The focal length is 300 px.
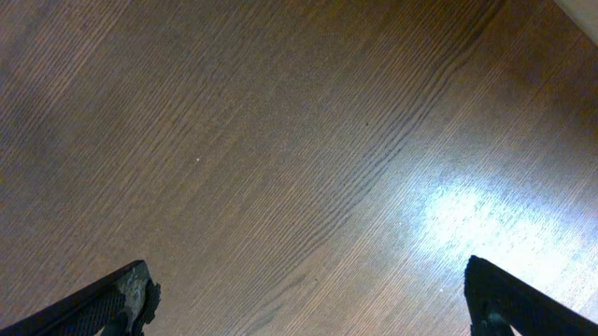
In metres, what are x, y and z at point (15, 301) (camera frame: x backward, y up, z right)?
(-0.269, -0.120, -0.251)

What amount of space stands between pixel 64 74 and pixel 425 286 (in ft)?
1.295

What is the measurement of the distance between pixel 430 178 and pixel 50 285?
0.370 m

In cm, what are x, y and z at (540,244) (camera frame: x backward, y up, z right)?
(-32.5, -8.4, 26.4)

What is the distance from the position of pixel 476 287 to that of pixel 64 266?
12.82 inches

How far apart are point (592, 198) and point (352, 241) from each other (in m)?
0.271

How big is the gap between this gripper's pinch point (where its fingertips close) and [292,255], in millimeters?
206

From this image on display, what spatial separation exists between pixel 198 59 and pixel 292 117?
99 millimetres

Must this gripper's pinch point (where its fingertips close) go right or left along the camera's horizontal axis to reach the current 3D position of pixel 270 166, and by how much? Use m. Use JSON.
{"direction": "left", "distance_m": 0.024}

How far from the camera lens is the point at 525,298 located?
2.67 inches

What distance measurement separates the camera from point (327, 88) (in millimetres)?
284

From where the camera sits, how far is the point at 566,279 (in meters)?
0.332

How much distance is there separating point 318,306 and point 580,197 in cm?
30.6

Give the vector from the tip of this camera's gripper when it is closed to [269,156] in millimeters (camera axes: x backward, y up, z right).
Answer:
(-189, 45, -25)

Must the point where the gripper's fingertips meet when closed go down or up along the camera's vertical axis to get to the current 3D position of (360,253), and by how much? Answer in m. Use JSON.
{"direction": "down", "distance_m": 0.051}

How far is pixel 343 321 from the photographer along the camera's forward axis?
306 millimetres

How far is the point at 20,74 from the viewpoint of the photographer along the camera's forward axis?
254mm

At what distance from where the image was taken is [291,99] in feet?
0.923

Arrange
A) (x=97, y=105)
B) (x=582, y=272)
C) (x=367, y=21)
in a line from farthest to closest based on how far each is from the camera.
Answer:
(x=582, y=272), (x=367, y=21), (x=97, y=105)

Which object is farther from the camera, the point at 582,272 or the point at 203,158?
the point at 582,272

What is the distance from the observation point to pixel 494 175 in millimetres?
311

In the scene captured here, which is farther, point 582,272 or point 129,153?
point 582,272

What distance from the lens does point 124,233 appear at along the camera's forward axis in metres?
0.275

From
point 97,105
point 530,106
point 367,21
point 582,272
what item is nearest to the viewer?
point 97,105

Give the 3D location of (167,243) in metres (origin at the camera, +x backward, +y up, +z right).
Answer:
(-0.280, -0.071, -0.119)

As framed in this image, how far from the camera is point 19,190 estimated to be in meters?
0.262

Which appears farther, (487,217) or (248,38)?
(487,217)
